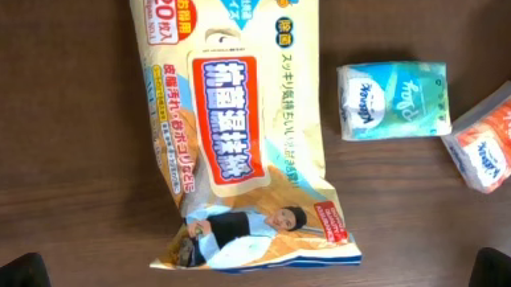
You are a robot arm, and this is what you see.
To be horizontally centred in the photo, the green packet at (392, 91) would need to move left.
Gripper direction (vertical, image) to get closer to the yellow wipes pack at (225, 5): up.
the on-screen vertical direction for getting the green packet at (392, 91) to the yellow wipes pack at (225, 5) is up
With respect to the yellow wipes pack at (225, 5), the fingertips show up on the right side of the frame.
